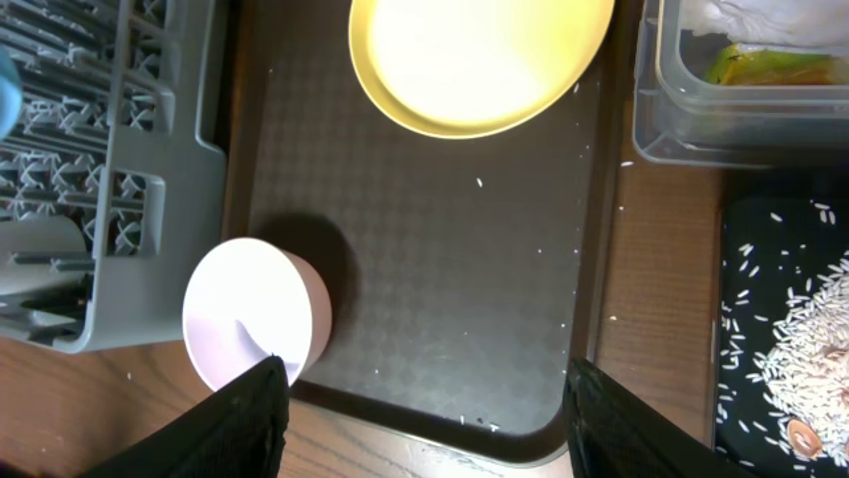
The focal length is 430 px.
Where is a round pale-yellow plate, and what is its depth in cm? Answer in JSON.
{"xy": [467, 64], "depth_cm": 30.9}
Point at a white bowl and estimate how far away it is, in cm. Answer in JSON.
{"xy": [258, 299], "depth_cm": 36.0}
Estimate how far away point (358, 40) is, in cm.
32.6
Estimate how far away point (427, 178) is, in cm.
31.9
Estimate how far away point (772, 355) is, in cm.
23.8
